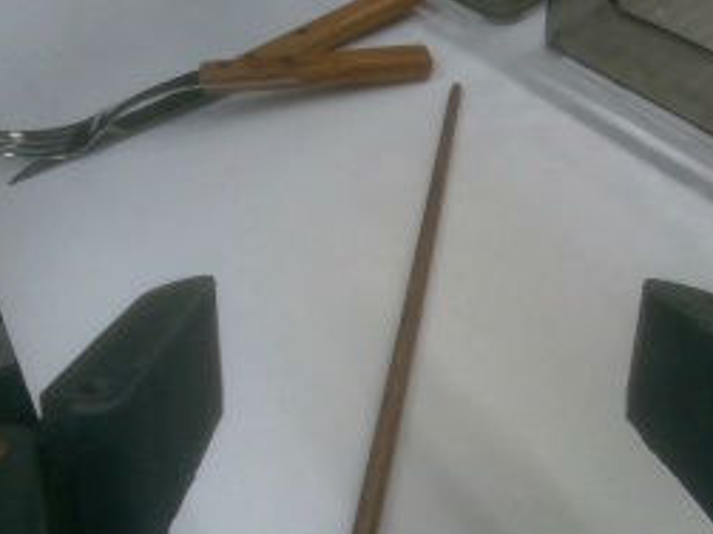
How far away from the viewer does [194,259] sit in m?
0.223

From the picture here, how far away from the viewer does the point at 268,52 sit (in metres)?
0.280

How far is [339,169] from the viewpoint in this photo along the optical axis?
0.794 feet

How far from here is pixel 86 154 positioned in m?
0.270

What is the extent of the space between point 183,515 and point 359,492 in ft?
0.158

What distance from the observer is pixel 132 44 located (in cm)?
32.1

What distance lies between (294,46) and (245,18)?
5.8 cm

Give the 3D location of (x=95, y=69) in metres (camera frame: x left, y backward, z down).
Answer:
(0.131, -0.311, -0.099)

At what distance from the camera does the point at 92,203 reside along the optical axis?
0.251 metres

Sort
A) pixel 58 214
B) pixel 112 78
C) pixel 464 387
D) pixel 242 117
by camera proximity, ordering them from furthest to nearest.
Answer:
pixel 112 78
pixel 242 117
pixel 58 214
pixel 464 387

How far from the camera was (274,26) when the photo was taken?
314mm

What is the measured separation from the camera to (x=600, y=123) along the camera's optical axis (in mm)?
238

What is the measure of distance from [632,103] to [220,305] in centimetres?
17.6

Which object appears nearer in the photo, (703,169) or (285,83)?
(703,169)

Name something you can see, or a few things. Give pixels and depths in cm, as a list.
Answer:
- tabletop [194, 217]: 23.7 cm

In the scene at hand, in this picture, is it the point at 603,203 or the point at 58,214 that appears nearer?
the point at 603,203

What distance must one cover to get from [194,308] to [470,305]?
0.122 meters

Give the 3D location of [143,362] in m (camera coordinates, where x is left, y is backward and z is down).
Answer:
(0.025, -0.073, 0.011)
